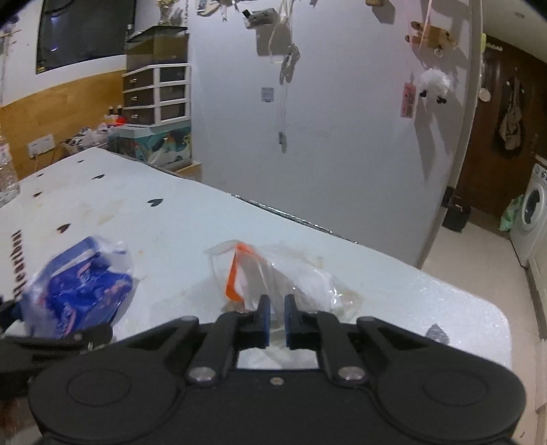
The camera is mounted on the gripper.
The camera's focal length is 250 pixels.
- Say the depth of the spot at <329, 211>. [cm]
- 91 centimetres
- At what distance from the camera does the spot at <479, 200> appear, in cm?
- 208 centimetres
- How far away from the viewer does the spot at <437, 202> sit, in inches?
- 26 inches
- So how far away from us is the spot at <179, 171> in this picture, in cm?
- 113 centimetres
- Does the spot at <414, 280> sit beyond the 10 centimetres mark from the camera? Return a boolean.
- true
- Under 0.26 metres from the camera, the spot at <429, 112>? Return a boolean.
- false
